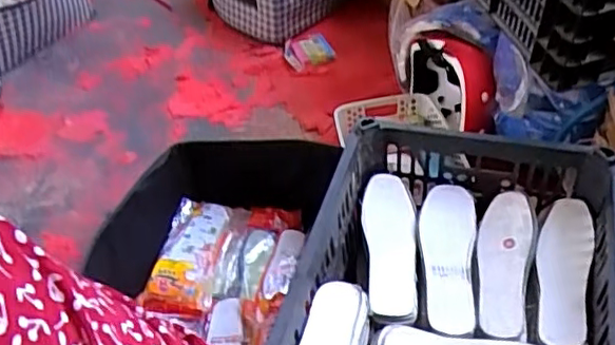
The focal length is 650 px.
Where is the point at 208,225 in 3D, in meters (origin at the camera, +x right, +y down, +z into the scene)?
(-0.166, 0.089, 1.097)

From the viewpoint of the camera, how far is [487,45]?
1.18 meters

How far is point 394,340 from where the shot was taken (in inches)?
29.38

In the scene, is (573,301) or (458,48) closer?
(573,301)

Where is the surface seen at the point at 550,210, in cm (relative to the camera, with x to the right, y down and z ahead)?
(32.8, 5.1, 86.5)

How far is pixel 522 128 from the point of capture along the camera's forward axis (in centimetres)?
104.8

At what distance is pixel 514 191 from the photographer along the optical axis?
34.18 inches

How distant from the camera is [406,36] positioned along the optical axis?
1.25 metres

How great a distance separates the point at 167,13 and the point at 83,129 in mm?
606

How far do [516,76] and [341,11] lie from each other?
0.73 meters

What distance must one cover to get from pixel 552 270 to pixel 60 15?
166.7 cm

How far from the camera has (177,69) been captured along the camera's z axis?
163.9cm

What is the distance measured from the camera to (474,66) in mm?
1144

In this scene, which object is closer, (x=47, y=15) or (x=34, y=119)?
(x=34, y=119)

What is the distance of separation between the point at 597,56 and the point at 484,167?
20.8 centimetres

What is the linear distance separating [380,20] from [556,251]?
0.95 m

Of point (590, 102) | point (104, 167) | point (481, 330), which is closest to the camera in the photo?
point (481, 330)

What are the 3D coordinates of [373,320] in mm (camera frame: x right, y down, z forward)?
(79, 175, 763)

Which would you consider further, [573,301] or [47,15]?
[47,15]

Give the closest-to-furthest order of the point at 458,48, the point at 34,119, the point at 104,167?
the point at 458,48 → the point at 104,167 → the point at 34,119

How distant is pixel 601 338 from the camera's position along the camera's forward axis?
0.68 metres

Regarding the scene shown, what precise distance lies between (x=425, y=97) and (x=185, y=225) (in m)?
0.52

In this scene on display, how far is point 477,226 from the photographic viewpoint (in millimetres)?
853
